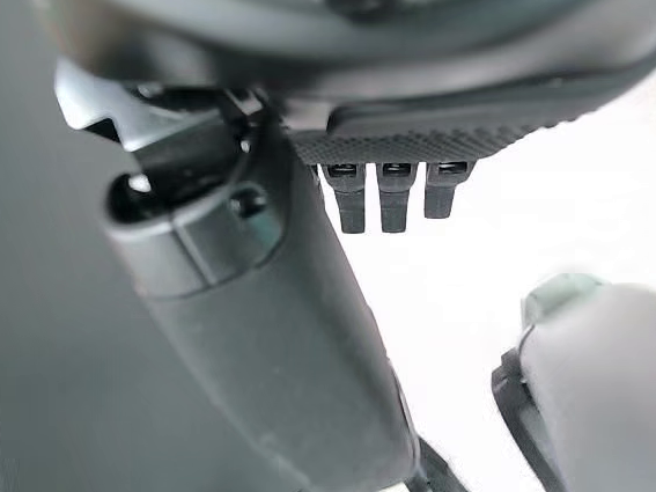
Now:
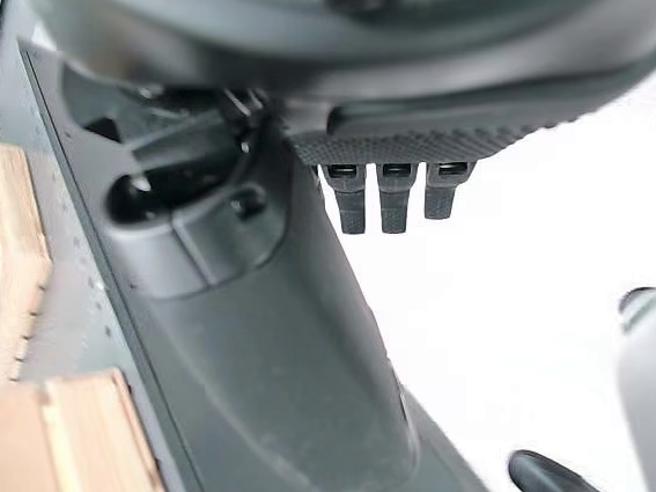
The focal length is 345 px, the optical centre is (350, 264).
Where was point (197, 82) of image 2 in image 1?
on the gripper
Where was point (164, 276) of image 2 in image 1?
on the gripper
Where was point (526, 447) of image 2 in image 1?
hidden
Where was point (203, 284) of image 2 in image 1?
on the gripper
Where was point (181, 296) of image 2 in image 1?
on the gripper
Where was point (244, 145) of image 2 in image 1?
on the gripper
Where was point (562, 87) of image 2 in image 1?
on the gripper
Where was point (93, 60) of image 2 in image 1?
on the gripper
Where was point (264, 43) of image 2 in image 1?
on the gripper
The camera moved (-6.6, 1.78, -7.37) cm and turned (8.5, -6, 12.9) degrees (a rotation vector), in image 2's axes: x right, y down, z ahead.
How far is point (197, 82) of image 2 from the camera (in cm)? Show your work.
Match in image 1: it moves with the camera, so can't triangulate
Depth ≈ 4.8 cm
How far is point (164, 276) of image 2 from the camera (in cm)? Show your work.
Match in image 1: it moves with the camera, so can't triangulate
Depth ≈ 5.2 cm
